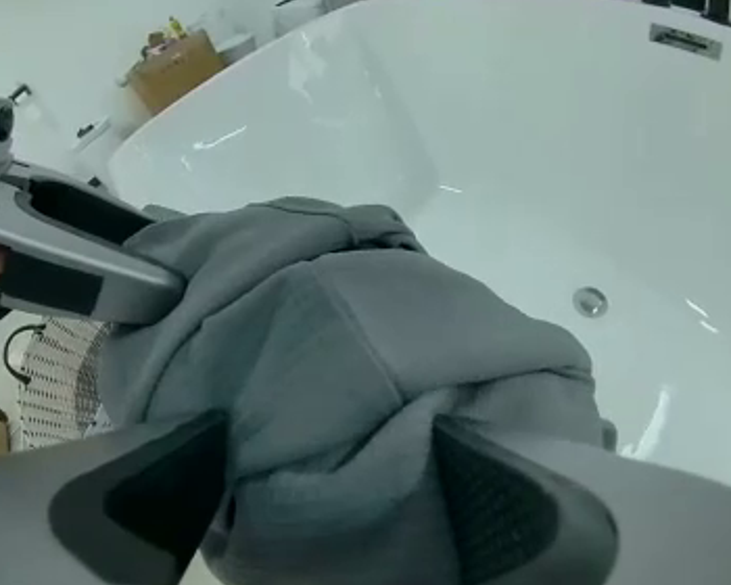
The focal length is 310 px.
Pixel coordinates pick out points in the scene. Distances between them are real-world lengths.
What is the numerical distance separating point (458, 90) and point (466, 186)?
22.8cm

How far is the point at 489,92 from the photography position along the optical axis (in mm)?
551

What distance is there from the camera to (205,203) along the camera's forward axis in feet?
1.81

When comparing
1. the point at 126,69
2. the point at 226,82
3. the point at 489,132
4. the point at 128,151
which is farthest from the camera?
the point at 126,69

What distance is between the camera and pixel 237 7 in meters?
2.09

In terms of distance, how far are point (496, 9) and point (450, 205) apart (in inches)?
17.16

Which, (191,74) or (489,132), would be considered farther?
(191,74)

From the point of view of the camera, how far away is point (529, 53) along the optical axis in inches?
17.54

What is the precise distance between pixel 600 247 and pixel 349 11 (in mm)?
784

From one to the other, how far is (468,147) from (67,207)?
2.409 ft

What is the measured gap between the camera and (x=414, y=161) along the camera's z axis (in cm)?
76.9

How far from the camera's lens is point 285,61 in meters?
0.57

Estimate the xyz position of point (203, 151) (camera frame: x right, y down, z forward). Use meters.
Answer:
(-0.311, -0.273, 0.527)

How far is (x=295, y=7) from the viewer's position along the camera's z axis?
2125 mm

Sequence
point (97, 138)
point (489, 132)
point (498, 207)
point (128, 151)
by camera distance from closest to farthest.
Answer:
point (128, 151), point (489, 132), point (498, 207), point (97, 138)

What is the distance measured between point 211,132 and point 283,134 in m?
0.15

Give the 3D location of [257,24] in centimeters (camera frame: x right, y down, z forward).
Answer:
(-98.0, -258.0, 231.5)

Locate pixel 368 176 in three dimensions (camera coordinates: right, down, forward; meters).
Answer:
(0.011, -0.280, 0.735)

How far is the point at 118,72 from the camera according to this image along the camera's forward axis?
1.78 metres

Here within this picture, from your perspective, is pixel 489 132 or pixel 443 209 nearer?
pixel 489 132

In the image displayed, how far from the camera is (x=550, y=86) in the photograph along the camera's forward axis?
1.515 ft

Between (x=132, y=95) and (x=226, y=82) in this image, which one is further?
(x=132, y=95)

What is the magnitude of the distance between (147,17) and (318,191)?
2.79m
